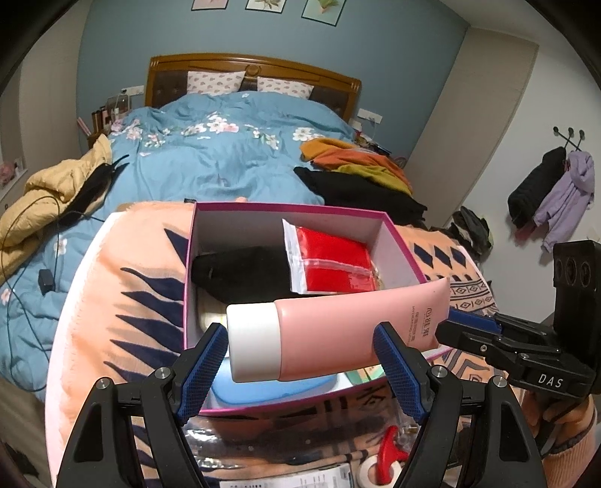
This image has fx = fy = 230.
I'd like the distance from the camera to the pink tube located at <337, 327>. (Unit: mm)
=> ~113 millimetres
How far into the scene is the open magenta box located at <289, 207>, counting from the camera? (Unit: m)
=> ~0.307 metres
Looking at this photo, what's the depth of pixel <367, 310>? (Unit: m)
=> ~0.123 metres
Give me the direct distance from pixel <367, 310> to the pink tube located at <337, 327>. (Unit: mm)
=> ~22 millimetres
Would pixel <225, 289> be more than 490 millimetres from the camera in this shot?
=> no
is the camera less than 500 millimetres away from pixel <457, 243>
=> no
